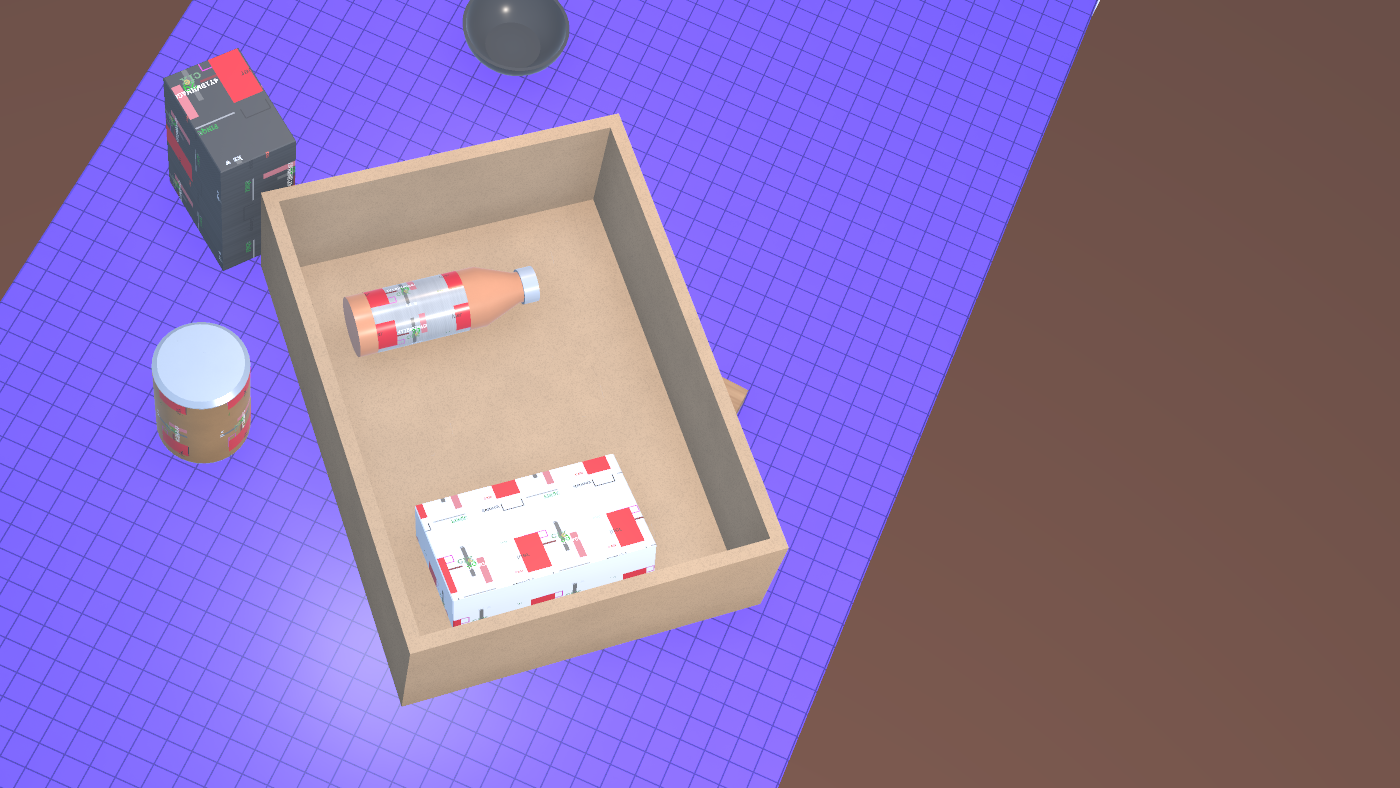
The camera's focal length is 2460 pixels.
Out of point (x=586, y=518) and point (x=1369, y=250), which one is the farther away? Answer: point (x=1369, y=250)
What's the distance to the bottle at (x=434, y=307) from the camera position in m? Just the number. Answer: 2.00
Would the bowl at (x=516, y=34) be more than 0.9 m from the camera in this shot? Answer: yes
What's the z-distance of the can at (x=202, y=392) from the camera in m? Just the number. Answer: 1.87
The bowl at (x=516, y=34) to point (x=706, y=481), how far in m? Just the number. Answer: 0.46
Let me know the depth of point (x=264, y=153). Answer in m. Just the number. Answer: 1.91
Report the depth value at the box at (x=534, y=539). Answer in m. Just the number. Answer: 1.92
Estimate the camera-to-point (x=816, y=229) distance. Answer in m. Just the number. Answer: 2.15
